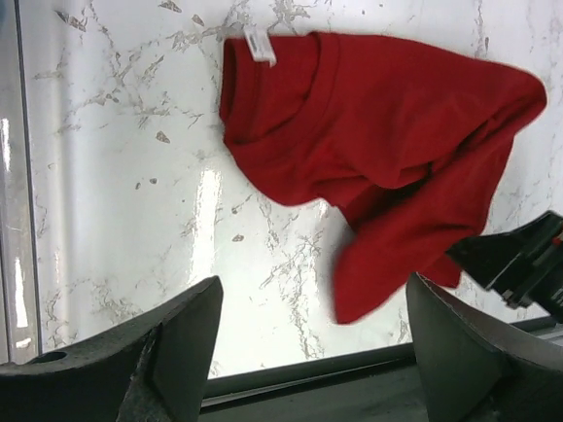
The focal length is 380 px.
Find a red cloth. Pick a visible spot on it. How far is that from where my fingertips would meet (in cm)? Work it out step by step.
Where the fingertips would meet: pixel (312, 283), depth ≈ 14.9 cm
Red cloth: pixel (355, 117), depth ≈ 33.1 cm
Forward = object depth - fingertip depth = 33.1 - 14.9 = 18.2 cm
Right of the fingertips ≈ 3.5 cm
Down from the fingertips ≈ -12.1 cm
Total distance = sqrt(forward^2 + right^2 + down^2) = sqrt(18.2^2 + 3.5^2 + (-12.1)^2) = 22.1 cm
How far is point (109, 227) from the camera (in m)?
0.282
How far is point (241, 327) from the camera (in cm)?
36.5
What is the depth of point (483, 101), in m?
0.368
